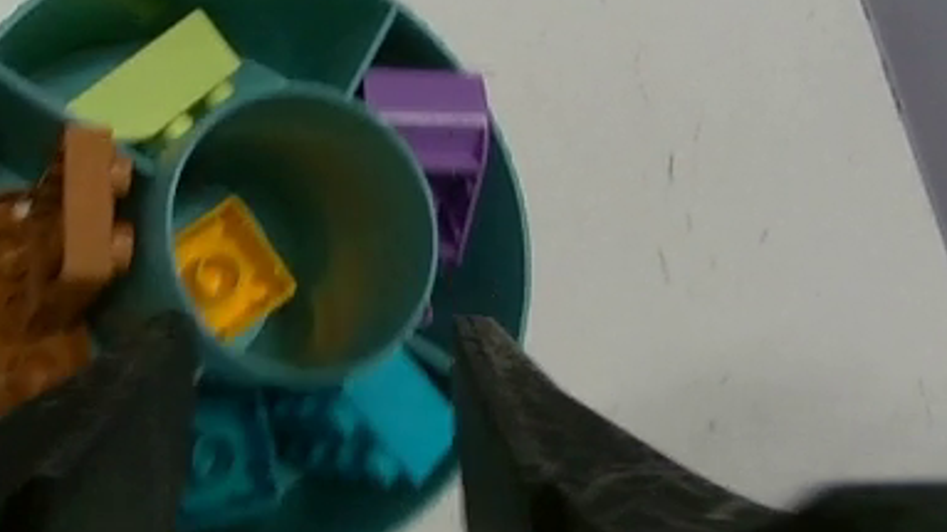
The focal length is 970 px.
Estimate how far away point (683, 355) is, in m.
0.40
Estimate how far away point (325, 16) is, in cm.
26.1
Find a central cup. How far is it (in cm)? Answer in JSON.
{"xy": [332, 186], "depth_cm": 23.5}
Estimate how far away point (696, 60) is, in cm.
43.2
